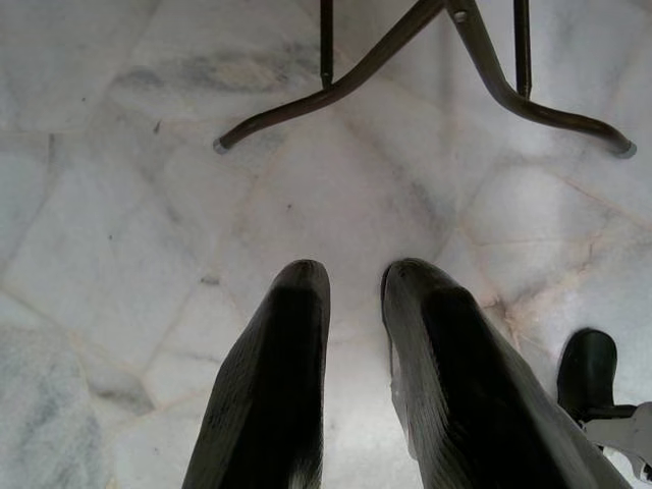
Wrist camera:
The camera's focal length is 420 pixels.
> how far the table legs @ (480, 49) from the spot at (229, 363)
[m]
0.402
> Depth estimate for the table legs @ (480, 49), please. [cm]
38.5
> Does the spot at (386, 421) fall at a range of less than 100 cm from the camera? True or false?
true
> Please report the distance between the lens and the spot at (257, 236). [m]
0.698
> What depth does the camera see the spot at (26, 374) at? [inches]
28.8
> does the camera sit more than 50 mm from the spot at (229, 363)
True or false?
true
